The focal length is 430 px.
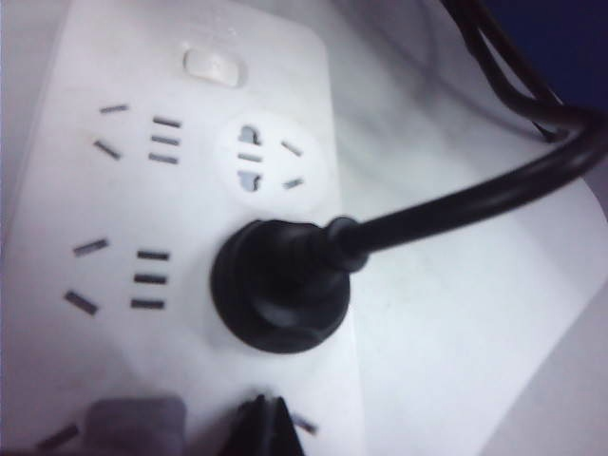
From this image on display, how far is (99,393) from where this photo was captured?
0.282ft

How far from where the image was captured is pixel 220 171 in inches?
4.50

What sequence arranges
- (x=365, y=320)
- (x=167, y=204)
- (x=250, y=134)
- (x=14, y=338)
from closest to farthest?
1. (x=14, y=338)
2. (x=167, y=204)
3. (x=250, y=134)
4. (x=365, y=320)

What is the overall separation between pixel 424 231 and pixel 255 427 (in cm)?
4.9

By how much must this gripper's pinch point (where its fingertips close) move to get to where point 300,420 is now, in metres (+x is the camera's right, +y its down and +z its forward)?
(0.007, 0.007, 0.008)

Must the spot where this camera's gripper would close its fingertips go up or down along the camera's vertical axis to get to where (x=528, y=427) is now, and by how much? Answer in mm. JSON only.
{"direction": "down", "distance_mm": 39}

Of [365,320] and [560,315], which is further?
[560,315]

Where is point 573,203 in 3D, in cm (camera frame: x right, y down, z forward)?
(14.2, -1.4, 23.6)

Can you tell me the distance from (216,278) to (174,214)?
1.9cm

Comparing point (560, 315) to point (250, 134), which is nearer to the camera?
point (250, 134)

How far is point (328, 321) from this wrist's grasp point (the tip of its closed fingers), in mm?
22

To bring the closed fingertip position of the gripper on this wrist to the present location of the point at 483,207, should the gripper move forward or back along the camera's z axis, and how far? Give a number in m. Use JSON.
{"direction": "back", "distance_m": 0.022}

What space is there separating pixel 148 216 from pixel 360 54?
0.146 m

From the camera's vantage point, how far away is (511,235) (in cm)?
20.5

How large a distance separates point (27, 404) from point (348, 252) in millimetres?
67

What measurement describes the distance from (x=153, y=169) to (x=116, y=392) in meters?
0.051

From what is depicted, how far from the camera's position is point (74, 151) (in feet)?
0.326

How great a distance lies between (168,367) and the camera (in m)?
0.093

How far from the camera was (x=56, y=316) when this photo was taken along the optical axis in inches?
3.43

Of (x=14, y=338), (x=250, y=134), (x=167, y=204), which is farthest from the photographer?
(x=250, y=134)

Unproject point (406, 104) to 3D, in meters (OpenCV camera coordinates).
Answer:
(0.045, -0.060, 0.207)

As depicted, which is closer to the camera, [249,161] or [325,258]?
[325,258]

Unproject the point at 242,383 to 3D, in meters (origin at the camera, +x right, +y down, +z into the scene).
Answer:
(-0.016, 0.035, 0.099)

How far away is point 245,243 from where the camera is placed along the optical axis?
0.102 m

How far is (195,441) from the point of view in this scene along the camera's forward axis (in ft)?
0.299

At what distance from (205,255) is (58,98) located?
5.1 cm

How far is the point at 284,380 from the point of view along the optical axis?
0.338 feet
